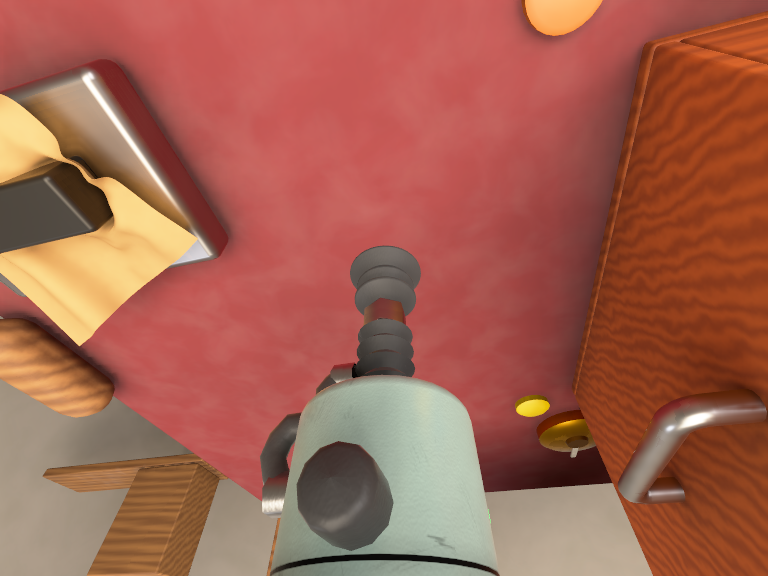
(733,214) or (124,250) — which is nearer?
(733,214)

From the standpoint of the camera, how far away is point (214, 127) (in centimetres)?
24.4

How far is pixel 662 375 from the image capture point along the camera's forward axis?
248 millimetres

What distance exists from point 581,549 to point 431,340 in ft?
5.132

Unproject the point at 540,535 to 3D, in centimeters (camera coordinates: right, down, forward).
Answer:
(64.3, 101.6, 145.0)

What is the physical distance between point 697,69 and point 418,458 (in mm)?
231

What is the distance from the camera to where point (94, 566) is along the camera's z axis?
1.010 meters

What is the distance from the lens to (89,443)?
5.227 feet

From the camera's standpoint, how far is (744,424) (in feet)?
0.598

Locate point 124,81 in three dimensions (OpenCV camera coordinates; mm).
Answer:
(-159, -127, 216)

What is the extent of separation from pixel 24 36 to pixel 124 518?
136.8 centimetres

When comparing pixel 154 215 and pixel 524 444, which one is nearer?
pixel 154 215

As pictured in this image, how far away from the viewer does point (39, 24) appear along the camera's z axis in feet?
0.676

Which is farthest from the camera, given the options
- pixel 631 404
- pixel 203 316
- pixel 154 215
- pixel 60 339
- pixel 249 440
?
pixel 249 440

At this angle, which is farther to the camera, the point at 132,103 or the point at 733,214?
the point at 132,103

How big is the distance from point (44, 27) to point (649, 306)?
42.2 centimetres

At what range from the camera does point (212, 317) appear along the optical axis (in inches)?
14.72

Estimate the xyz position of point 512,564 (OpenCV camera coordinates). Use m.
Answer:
(0.511, 1.100, 1.405)

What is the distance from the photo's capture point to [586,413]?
416 mm

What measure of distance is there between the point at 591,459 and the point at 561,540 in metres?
1.145

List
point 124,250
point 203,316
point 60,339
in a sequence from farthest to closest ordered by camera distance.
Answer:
1. point 60,339
2. point 203,316
3. point 124,250

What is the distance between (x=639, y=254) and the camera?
25.0 centimetres

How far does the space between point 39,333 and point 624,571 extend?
1869mm
